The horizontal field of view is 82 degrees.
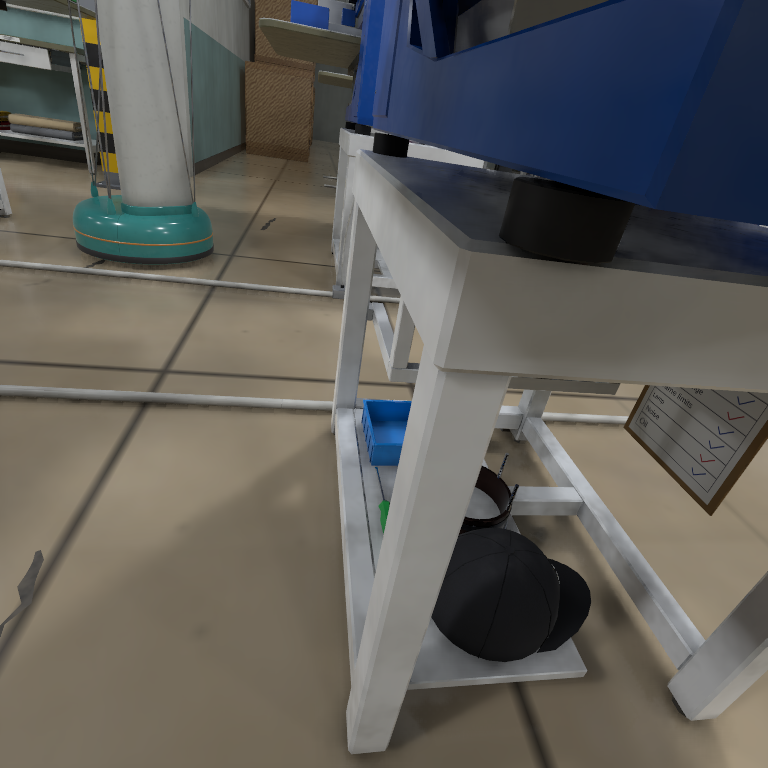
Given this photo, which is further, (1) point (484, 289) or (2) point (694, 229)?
(2) point (694, 229)

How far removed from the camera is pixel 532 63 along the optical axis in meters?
0.21

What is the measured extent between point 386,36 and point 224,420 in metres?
0.82

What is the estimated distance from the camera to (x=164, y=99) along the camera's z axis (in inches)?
66.09

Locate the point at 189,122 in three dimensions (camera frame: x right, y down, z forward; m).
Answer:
(-1.682, -2.261, 3.847)

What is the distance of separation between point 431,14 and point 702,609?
98.7 centimetres

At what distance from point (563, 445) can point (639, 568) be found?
0.47 m

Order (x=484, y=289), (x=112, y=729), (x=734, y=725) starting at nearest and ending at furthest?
(x=484, y=289)
(x=112, y=729)
(x=734, y=725)

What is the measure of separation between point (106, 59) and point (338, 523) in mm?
1781

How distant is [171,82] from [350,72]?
0.97m

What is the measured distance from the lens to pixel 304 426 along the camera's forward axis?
3.547 ft

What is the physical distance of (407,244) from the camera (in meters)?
0.34

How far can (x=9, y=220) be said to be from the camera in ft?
7.01

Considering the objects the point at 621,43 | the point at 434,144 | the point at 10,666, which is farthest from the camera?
the point at 10,666

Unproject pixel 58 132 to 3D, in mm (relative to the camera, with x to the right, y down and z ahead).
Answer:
(-2464, -1904, 3367)

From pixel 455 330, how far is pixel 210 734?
58.8cm

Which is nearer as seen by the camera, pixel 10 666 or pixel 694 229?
pixel 694 229

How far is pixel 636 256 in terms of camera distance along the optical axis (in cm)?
25.2

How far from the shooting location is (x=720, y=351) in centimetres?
27.7

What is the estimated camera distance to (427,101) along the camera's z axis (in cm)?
41.0

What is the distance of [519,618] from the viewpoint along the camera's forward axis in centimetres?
54.8

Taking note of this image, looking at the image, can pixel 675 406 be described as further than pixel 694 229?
Yes

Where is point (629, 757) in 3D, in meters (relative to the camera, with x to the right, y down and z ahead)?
(0.318, 0.484, 0.577)
